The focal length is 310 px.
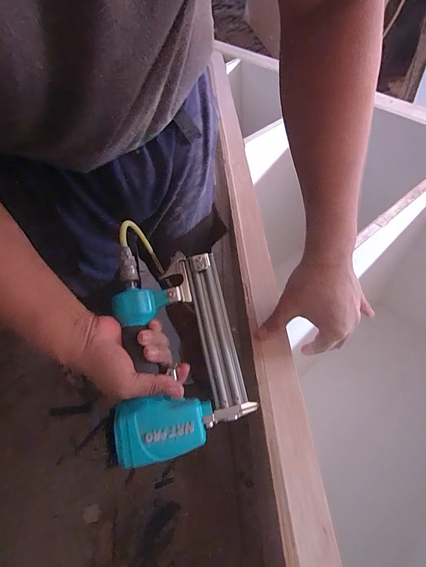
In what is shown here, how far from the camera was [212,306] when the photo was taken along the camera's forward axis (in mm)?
388

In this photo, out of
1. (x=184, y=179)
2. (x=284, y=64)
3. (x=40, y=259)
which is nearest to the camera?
(x=284, y=64)

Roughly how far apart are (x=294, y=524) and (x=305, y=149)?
370mm

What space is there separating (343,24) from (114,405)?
42.1 cm

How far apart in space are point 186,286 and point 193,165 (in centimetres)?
21.7

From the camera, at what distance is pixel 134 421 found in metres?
0.327

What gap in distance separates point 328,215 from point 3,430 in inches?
34.68

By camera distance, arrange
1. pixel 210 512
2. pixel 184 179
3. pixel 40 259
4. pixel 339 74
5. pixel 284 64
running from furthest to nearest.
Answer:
pixel 210 512 → pixel 184 179 → pixel 40 259 → pixel 284 64 → pixel 339 74

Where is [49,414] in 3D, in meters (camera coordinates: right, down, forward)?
(-0.480, 0.385, 0.899)

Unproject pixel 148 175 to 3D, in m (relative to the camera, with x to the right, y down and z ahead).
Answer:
(-0.097, -0.163, 0.461)

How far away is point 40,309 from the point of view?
0.324 metres

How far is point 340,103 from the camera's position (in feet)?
0.919

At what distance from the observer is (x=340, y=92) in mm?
275

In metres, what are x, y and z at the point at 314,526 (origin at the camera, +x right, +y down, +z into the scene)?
(0.095, 0.228, 0.287)

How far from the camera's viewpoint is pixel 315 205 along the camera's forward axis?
321mm

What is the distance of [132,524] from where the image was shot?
77.9 cm

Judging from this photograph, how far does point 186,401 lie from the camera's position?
0.346m

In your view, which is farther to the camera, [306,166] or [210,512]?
[210,512]

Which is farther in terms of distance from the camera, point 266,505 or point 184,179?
point 266,505

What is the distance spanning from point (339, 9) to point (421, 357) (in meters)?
0.891

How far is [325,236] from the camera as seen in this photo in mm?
320

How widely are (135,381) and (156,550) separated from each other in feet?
2.186

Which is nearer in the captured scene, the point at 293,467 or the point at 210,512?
the point at 293,467
